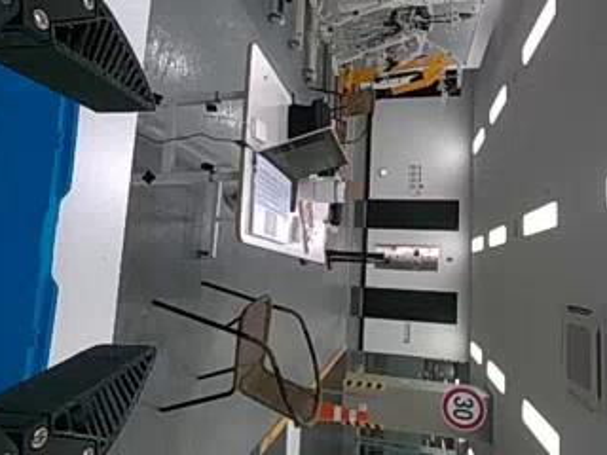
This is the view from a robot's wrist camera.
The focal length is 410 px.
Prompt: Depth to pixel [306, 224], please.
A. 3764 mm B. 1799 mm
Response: B

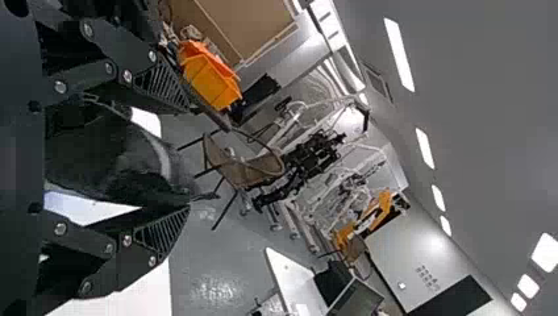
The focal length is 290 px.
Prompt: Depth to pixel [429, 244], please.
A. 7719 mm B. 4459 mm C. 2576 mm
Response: A

